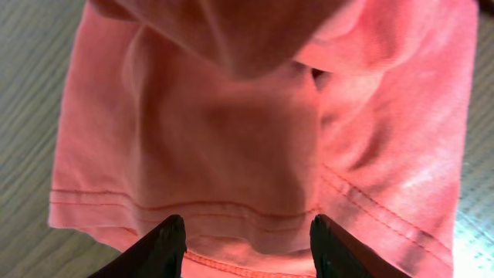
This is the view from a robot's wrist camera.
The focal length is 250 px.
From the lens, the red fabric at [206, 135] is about 11.6 cm away.
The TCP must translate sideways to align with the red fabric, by 1.9 cm to the left.
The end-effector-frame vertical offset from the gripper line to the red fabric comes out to 2.3 cm up.
